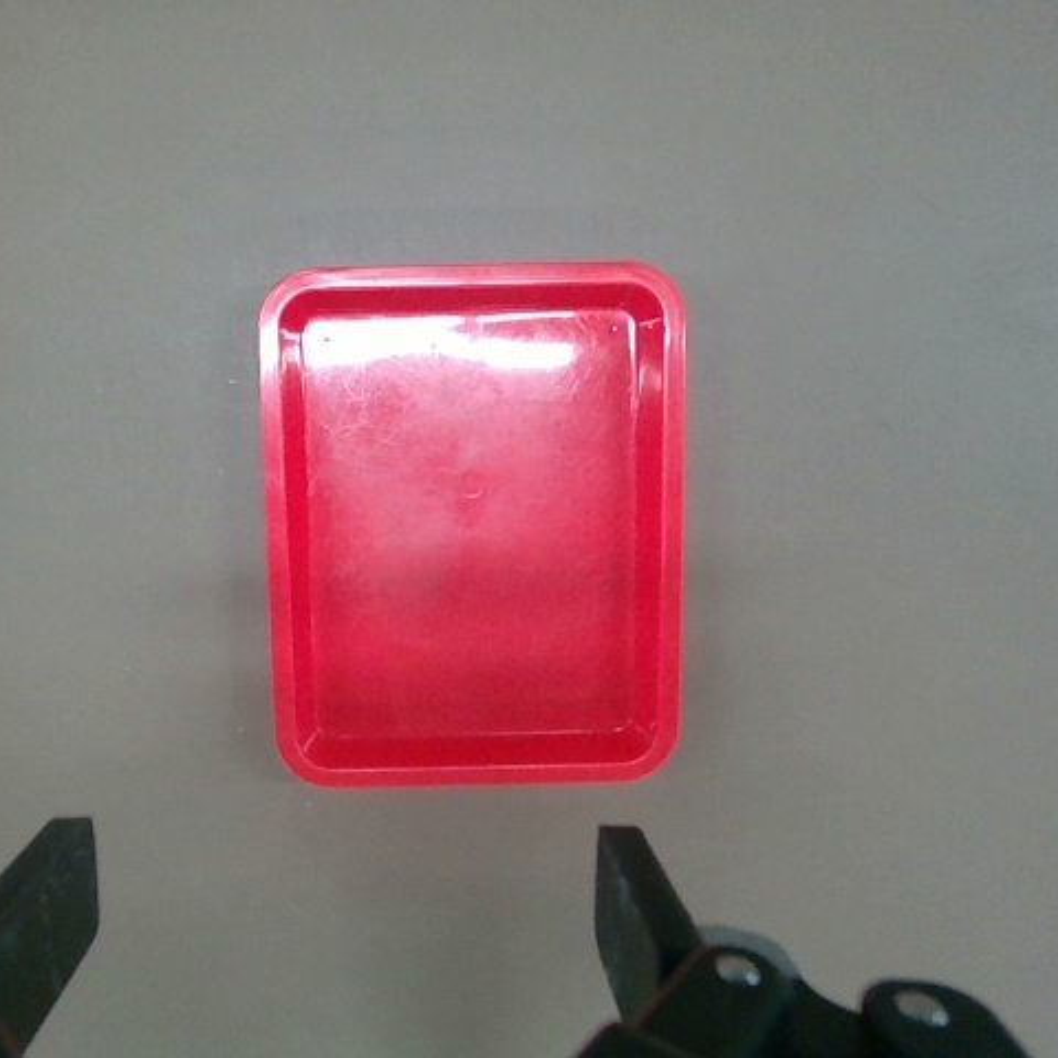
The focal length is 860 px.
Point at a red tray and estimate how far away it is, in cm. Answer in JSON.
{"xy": [477, 424], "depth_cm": 56.0}
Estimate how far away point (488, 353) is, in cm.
55.4
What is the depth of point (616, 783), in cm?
59.1
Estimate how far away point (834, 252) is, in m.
0.545
